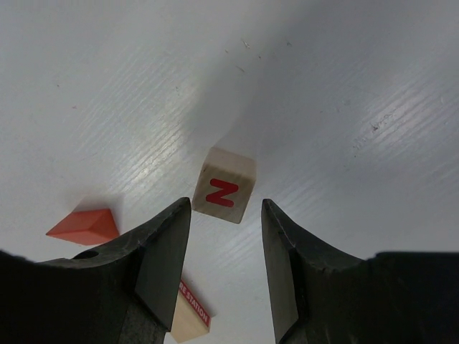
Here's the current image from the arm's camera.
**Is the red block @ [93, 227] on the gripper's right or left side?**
left

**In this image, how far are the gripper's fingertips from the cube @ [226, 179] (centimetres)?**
1.4 centimetres

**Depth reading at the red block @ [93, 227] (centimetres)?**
17.6 centimetres

